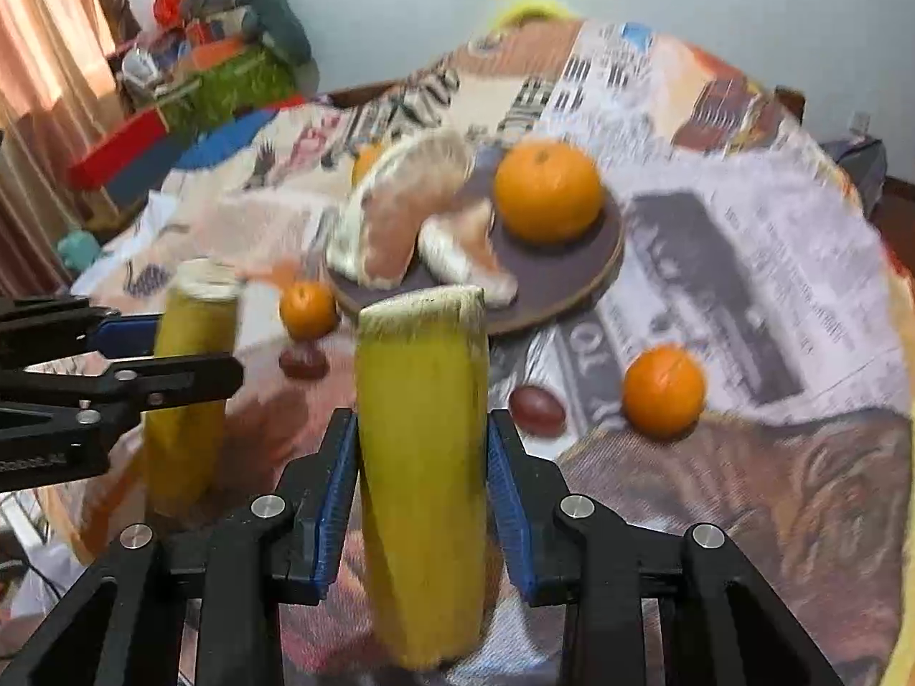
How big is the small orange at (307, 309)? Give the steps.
Physical size ≈ 3.4 cm
Opposite edges: (302, 281), (313, 338)
Size in pixels = sqrt((313 - 302)^2 + (338 - 281)^2) = 58 px
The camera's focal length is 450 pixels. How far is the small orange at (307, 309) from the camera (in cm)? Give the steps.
Depth = focal length * physical size / size in pixels = 450 * 3.4 / 58 = 26.4 cm
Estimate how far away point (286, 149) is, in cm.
46.7
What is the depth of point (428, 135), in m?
0.263
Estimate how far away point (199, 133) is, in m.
1.464
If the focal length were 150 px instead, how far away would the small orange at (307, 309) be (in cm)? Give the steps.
Depth = focal length * physical size / size in pixels = 150 * 3.4 / 58 = 8.8 cm
